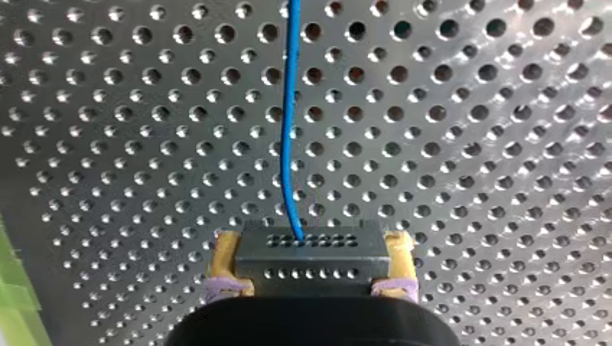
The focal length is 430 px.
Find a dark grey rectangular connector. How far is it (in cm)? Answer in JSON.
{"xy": [328, 264], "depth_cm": 11.1}
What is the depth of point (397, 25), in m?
0.197
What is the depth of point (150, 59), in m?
0.211
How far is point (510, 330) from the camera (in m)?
0.294
